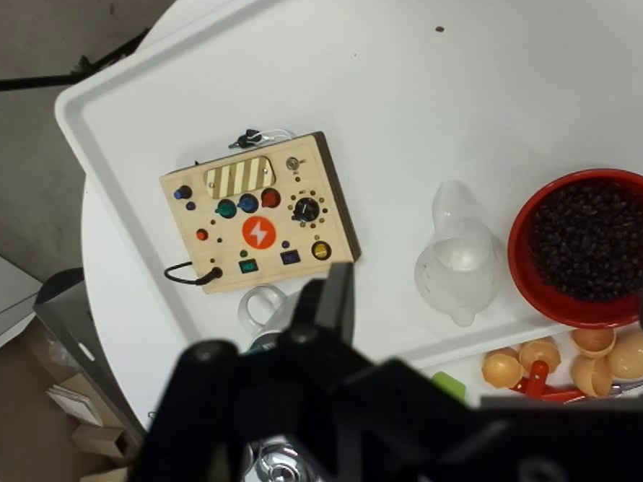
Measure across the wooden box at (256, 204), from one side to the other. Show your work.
True span: about 15.0 cm
Edges: (242, 152), (278, 281)
Apparent span = sqrt((278 - 242)^2 + (281 - 152)^2) = 134 px
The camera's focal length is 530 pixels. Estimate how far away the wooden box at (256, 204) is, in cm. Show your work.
Distance from the camera = focal length * true span / apparent span = 530 * 15.0 / 134 = 59.3 cm
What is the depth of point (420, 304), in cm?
61.0
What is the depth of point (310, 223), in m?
0.57
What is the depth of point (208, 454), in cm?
8.1
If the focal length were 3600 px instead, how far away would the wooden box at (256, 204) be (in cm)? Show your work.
Distance from the camera = focal length * true span / apparent span = 3600 * 15.0 / 134 = 403.0 cm
